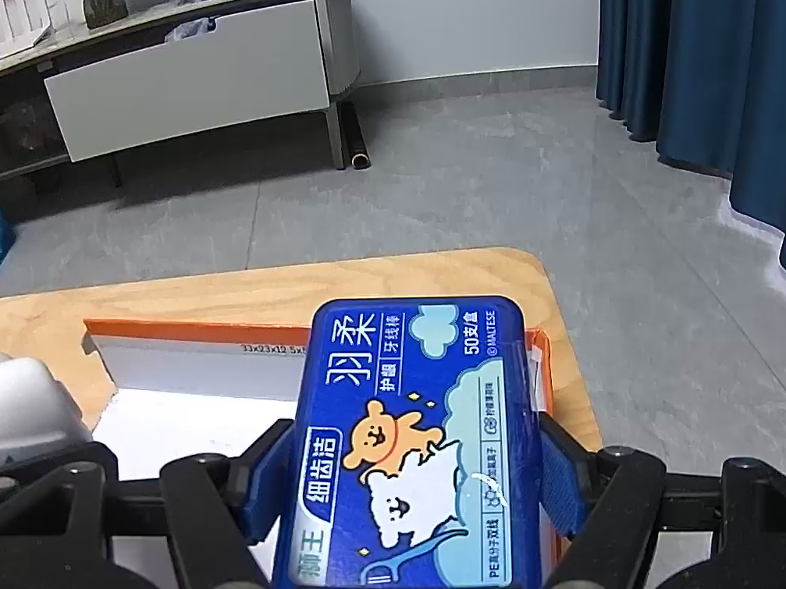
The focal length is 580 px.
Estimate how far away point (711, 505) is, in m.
0.081
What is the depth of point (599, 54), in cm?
146.6
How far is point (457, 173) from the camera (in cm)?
128.9
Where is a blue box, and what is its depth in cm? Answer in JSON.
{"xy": [414, 462], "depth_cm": 11.5}
